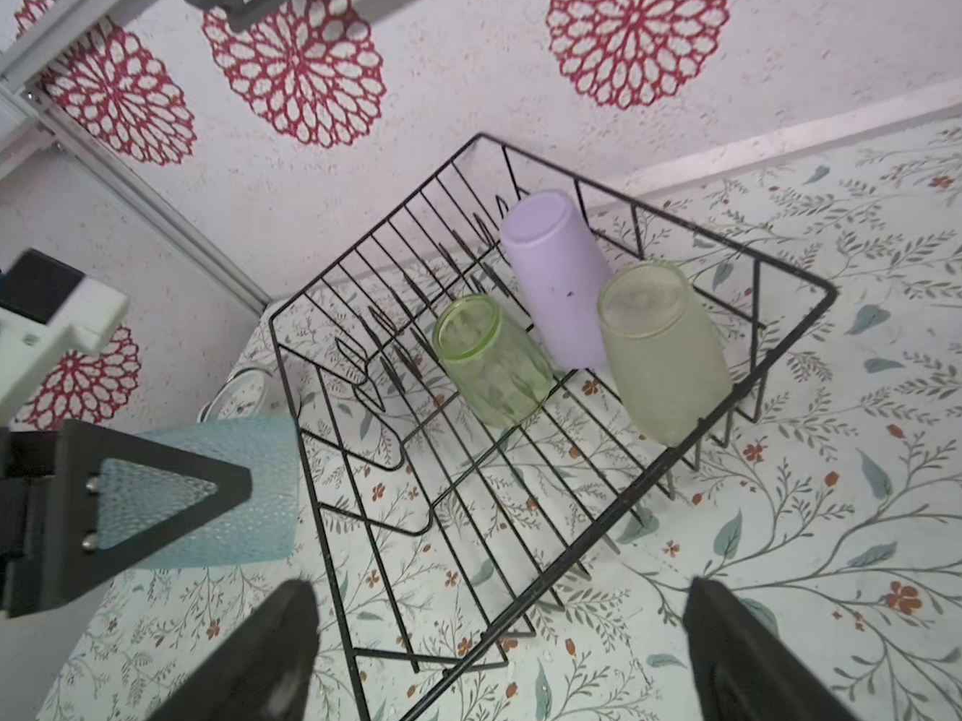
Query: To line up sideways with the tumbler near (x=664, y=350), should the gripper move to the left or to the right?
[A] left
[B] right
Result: [B]
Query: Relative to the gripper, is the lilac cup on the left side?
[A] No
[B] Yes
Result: [A]
